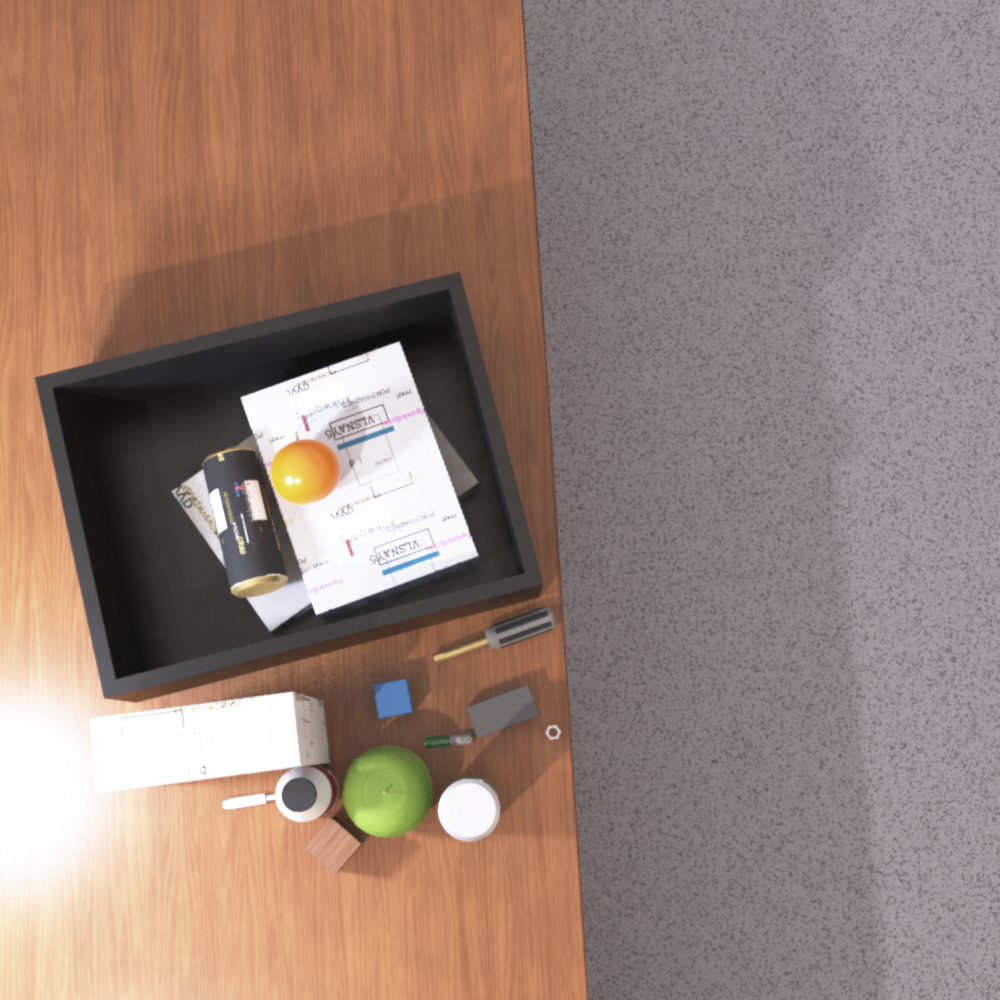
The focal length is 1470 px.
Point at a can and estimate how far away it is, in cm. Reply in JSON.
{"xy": [244, 522], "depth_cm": 134.2}
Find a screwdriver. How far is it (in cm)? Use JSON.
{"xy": [505, 633], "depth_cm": 139.7}
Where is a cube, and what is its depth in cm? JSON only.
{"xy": [393, 698], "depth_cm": 137.7}
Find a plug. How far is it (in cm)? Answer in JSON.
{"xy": [248, 801], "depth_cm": 138.3}
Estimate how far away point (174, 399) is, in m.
1.454
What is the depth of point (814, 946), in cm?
196.4
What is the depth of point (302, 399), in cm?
139.2
